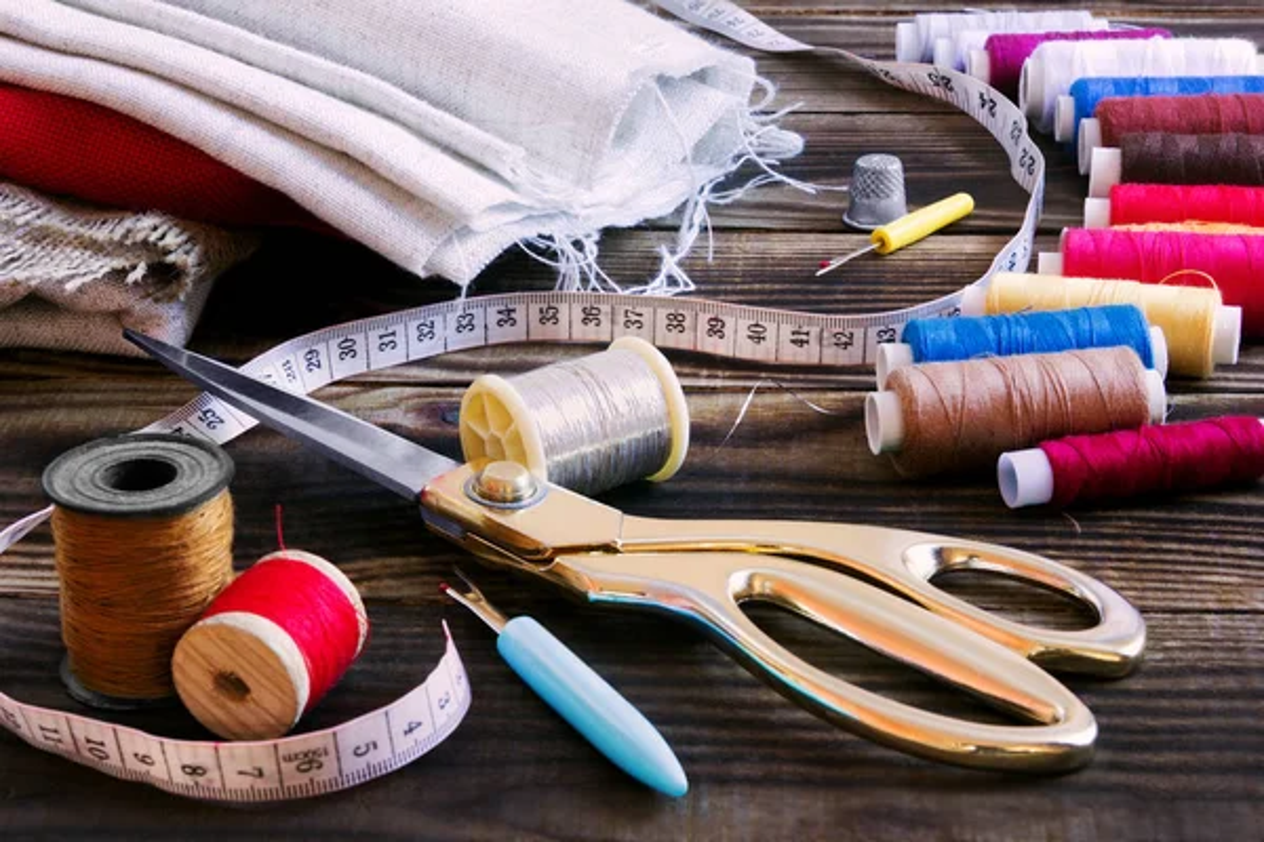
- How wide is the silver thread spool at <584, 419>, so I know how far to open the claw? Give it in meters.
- Around 0.029 meters across.
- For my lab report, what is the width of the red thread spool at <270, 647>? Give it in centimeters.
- It measures about 2.7 centimeters.
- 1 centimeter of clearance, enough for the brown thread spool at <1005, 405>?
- no
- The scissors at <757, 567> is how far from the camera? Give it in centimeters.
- I'd estimate 50.8 centimeters.
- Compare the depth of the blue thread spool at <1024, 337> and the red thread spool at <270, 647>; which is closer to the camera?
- The red thread spool is closest.
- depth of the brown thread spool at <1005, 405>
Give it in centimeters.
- Roughly 57.9 centimeters.
